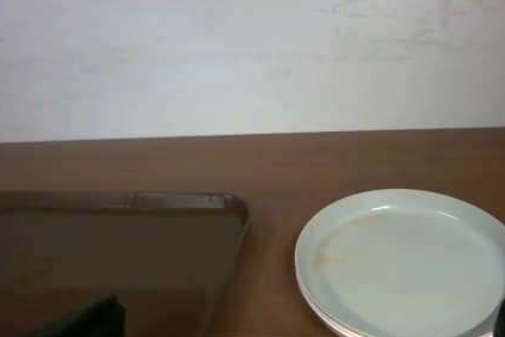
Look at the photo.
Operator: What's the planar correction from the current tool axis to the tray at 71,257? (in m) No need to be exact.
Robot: The in-plane displacement from the gripper axis to the tray at 71,257 amounts to 0.24 m left and 0.17 m down.
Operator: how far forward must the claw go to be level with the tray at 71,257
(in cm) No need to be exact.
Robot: Moving straight along its axis, the tool tip reaches the level of the tray at 71,257 after 24 cm.
